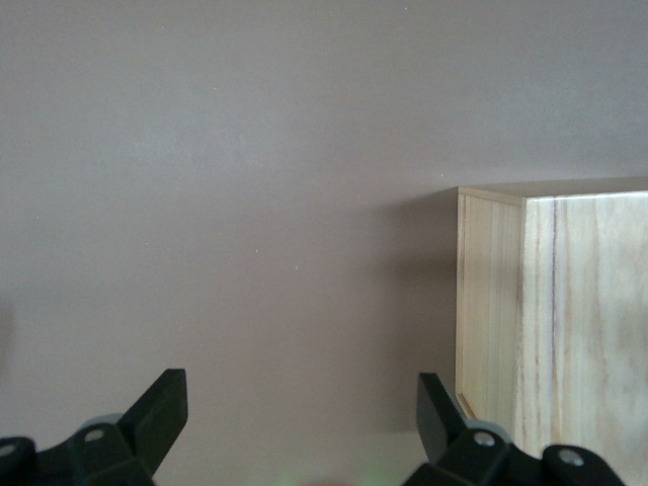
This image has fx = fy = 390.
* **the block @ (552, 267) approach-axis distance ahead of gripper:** 0.23 metres
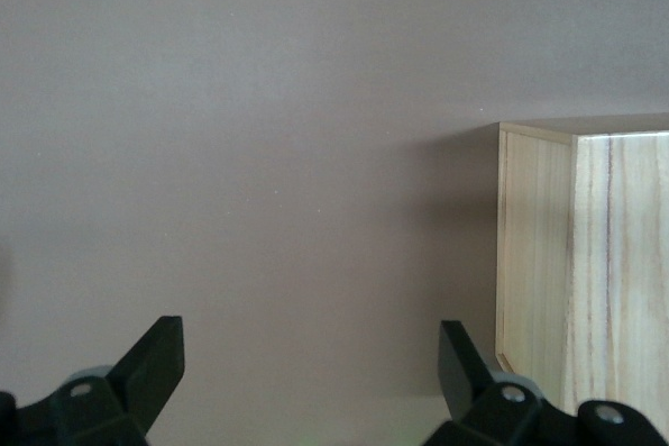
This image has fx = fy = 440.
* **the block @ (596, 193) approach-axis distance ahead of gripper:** 0.22 metres
